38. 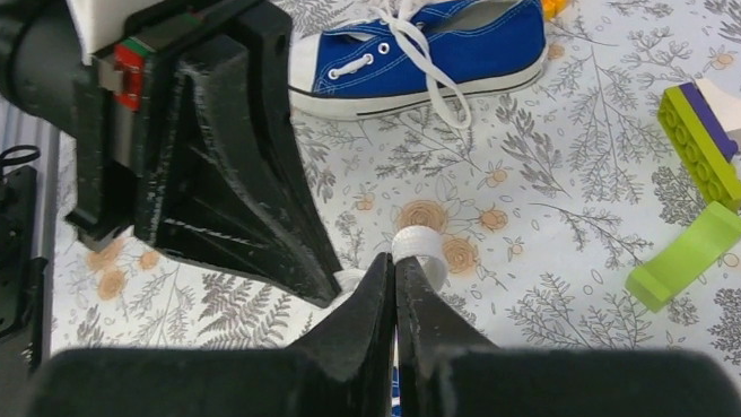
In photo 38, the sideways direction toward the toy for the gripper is right.
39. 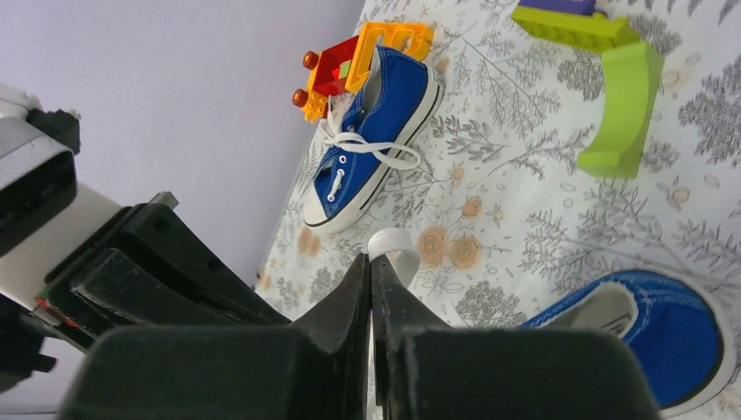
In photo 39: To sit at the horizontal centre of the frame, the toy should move left.
